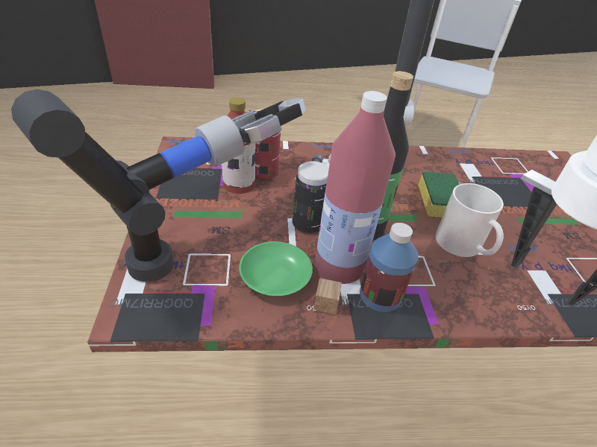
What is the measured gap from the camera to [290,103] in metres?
0.721

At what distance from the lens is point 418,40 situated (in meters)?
0.779

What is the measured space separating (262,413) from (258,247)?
0.823 meters

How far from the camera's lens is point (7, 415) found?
4.091ft

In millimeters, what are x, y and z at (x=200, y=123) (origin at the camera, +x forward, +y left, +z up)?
(2671, 636, 650)

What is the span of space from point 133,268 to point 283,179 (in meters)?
0.383

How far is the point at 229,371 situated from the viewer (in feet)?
4.619

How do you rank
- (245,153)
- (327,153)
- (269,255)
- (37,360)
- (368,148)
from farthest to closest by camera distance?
(37,360), (327,153), (245,153), (269,255), (368,148)

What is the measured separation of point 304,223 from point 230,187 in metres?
0.190

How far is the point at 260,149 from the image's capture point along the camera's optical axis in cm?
83.9

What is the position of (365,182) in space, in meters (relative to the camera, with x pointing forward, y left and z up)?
(0.553, -0.090, 0.055)

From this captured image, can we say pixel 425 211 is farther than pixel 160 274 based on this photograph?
Yes

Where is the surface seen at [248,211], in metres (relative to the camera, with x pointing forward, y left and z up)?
(0.813, 0.099, 0.024)

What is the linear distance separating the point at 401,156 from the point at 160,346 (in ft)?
1.534

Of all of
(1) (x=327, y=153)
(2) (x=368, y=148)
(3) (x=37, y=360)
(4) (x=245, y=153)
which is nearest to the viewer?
(2) (x=368, y=148)

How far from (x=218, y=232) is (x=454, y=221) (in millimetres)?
427

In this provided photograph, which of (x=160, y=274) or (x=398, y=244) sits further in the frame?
(x=160, y=274)

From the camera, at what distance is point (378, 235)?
0.775 m

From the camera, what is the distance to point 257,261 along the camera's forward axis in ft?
2.311

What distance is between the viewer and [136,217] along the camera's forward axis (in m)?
0.574

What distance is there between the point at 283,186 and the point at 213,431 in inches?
33.03

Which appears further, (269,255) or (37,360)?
(37,360)

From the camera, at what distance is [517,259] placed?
44.2 cm
